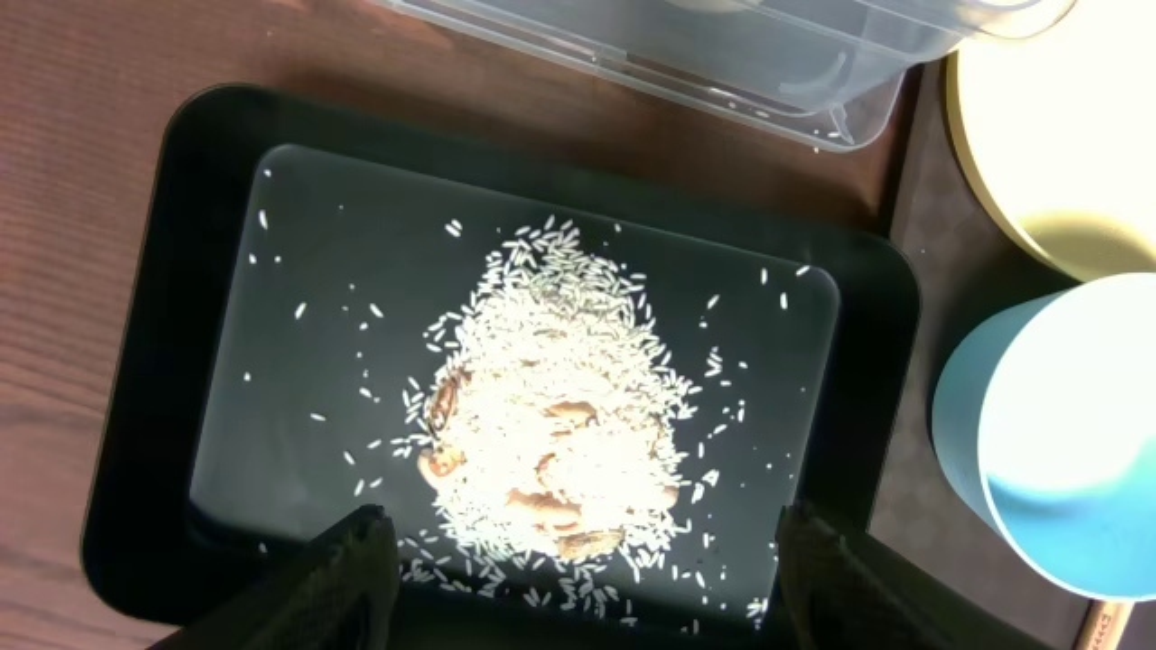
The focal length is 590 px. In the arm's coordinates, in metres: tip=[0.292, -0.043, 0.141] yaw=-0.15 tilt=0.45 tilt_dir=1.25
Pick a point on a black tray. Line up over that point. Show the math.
Black tray: at (170, 560)
Where the gripper would land: (550, 403)
Gap right in the picture ≈ -0.147 m
Gap up in the picture ≈ -0.061 m
Picture right, in the arm's axes = (cos(yaw), sin(yaw)) = (cos(-0.15), sin(-0.15)) = (0.989, -0.149)
Picture up, in the arm's axes = (-sin(yaw), cos(yaw)) = (0.149, 0.989)
Move = gap right · picture right + gap up · picture up = -0.147 · (0.989, -0.149) + (-0.061) · (0.149, 0.989) = (-0.154, -0.038) m
Goal = tip + move = (0.292, -0.043) + (-0.154, -0.038) = (0.138, -0.081) m
Length of the move = √((-0.154)² + (-0.038)²) = 0.159 m
Lined up before the move (within 0.02 m)? 0.159 ≥ 0.02, so no
